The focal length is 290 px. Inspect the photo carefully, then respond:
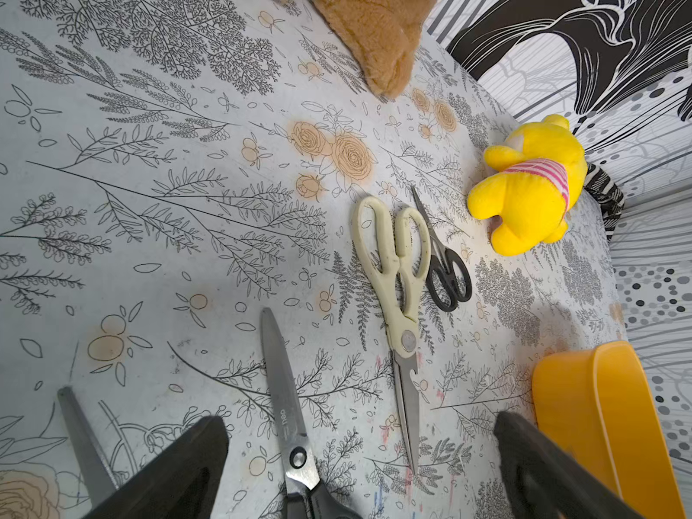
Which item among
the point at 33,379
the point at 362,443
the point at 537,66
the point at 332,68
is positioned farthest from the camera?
the point at 537,66

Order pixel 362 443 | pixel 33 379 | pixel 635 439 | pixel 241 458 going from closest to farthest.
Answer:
pixel 33 379
pixel 241 458
pixel 362 443
pixel 635 439

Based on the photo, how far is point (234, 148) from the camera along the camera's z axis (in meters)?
0.195

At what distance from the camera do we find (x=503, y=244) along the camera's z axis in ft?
1.082

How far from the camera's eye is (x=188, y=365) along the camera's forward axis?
0.154m

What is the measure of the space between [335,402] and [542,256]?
1.210 ft

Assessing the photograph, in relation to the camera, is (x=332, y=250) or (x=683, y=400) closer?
(x=332, y=250)

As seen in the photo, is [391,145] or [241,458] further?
[391,145]

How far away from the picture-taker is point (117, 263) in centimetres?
14.8

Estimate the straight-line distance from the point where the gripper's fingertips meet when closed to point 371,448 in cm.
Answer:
12.5

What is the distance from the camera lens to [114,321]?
14.2 centimetres

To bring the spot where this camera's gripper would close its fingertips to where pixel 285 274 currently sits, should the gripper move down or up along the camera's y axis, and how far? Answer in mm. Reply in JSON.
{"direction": "up", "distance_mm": 41}

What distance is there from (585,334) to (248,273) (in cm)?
49.5

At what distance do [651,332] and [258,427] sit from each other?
0.755 m

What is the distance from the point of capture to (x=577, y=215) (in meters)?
0.524

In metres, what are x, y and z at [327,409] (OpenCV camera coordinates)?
(-0.012, 0.091, 0.189)

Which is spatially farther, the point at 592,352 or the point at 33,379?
the point at 592,352

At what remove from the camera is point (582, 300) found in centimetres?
45.1

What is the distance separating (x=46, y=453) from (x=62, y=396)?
0.78 inches

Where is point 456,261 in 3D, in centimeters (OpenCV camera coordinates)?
(11.1, 0.2, 29.0)

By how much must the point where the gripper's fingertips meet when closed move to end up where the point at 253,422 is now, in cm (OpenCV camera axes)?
(-5.4, 3.4, 6.9)

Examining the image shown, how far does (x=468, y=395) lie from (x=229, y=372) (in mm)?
208

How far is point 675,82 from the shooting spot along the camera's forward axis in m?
0.406

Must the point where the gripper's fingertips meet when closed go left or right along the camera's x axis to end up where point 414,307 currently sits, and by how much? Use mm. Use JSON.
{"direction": "right", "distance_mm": 53}

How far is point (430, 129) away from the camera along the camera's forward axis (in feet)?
1.075

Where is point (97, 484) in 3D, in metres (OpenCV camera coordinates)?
(-0.105, 0.089, 0.126)

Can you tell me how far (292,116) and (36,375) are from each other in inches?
7.85
